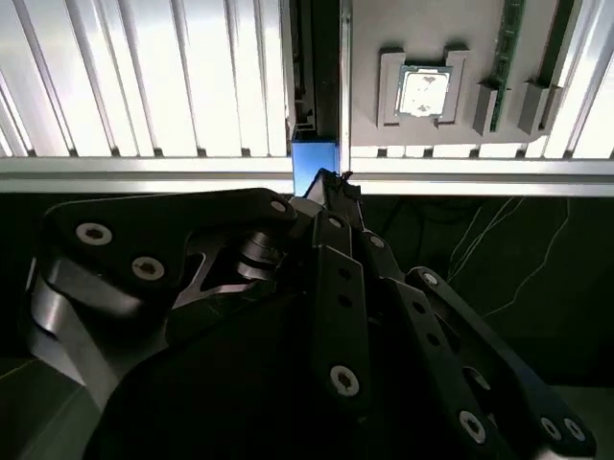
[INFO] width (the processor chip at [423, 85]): 1.4 inches.
